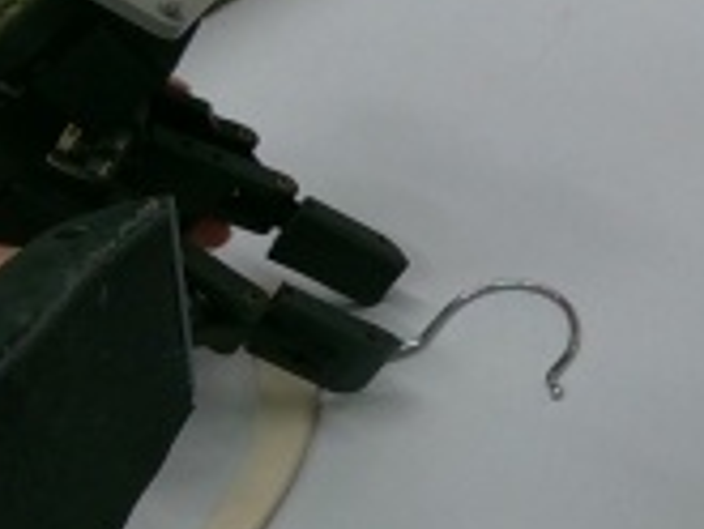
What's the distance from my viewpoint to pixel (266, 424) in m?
0.287 m
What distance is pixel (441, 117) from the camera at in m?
0.386 m
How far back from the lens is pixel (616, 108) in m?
0.356 m
